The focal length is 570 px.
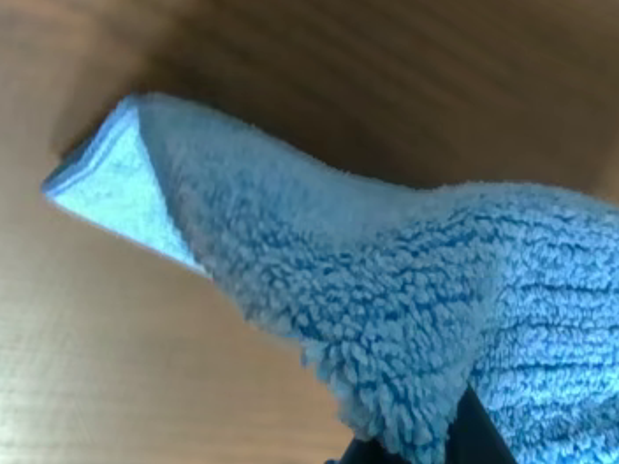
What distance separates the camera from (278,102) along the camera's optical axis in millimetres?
264

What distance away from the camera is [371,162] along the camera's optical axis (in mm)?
291

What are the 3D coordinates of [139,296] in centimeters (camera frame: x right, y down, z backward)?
(-7.2, 2.8, -26.9)

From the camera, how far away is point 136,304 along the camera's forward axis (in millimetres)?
270

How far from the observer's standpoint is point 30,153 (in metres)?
0.235

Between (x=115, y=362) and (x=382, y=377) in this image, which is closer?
(x=382, y=377)

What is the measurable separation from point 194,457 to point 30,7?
0.706 feet

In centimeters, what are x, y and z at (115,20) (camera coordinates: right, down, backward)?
(-7.3, -8.1, -23.0)

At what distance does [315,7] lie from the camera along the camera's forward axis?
10.06 inches

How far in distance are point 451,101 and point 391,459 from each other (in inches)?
10.16

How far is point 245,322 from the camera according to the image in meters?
0.293

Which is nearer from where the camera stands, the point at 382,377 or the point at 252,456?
the point at 382,377

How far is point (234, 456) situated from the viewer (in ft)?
1.033

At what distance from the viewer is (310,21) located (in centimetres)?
25.7

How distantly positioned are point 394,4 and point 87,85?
14.0 centimetres

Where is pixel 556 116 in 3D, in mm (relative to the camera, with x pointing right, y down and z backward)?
(152, -71, -329)

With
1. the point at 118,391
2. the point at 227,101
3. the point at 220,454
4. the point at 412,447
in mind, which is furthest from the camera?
the point at 220,454

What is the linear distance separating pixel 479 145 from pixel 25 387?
24.5 centimetres

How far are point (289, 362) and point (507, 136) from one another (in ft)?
0.579

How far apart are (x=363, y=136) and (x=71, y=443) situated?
0.191m

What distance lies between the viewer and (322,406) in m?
0.328

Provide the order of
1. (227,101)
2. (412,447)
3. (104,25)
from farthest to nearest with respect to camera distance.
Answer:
(227,101)
(104,25)
(412,447)

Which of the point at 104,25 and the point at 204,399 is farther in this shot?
the point at 204,399
